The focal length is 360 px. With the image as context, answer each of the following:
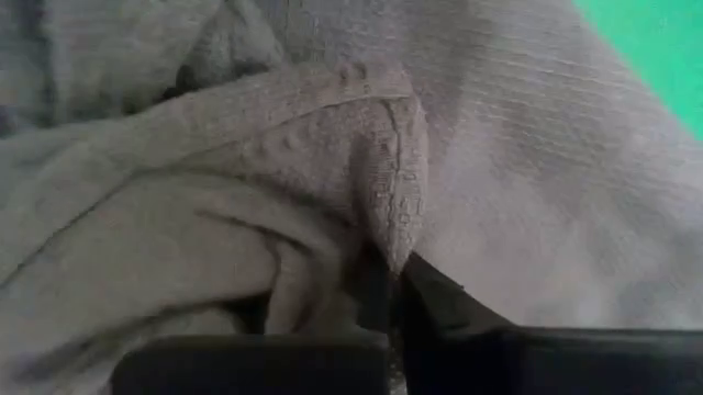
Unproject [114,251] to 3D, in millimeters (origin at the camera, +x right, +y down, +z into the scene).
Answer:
(-66, 14, 96)

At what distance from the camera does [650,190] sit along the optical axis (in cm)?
11.7

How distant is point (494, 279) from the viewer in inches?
4.85

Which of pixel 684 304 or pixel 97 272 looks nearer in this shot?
pixel 97 272

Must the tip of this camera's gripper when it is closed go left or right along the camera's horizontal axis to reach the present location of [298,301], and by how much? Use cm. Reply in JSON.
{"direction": "left", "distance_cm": 2.7}

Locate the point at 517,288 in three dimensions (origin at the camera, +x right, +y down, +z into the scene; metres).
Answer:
(0.057, 0.031, 0.124)

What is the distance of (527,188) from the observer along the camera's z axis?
0.390 feet

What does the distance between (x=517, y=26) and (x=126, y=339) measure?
146mm

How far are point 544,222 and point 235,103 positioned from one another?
10.5cm

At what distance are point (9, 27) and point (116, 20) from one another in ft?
0.092

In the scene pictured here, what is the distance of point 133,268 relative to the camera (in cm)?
9.7

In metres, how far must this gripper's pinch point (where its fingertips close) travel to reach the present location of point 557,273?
0.063

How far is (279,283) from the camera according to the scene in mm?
102

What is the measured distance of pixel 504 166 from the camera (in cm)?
11.6

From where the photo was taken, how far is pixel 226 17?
9.6 cm

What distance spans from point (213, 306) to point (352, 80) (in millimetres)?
76

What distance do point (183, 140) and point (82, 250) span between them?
0.041m

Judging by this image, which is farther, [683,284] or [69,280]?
[683,284]

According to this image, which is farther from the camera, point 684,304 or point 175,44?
point 684,304

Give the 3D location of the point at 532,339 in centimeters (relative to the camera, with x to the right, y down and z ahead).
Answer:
(1.8, 1.4, 3.6)

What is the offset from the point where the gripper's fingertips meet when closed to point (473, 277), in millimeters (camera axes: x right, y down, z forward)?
(30, 8, 13)

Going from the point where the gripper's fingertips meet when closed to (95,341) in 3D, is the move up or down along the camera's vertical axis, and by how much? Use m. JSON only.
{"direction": "down", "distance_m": 0.022}

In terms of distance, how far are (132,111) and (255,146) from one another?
0.040 metres

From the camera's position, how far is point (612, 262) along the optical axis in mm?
126

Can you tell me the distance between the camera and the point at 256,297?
106 mm
